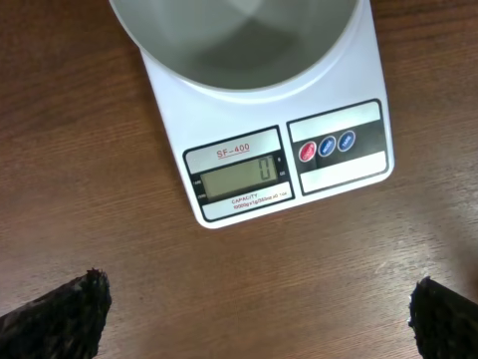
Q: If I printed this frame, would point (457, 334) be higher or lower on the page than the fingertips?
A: lower
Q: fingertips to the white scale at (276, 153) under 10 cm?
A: no
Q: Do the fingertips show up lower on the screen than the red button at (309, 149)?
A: yes
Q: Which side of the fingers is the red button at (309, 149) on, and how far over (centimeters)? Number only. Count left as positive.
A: -3.1
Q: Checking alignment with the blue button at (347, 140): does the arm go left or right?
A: right
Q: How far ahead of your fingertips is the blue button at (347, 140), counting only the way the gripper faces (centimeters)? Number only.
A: 14.9
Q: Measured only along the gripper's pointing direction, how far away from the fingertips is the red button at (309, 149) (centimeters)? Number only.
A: 14.5
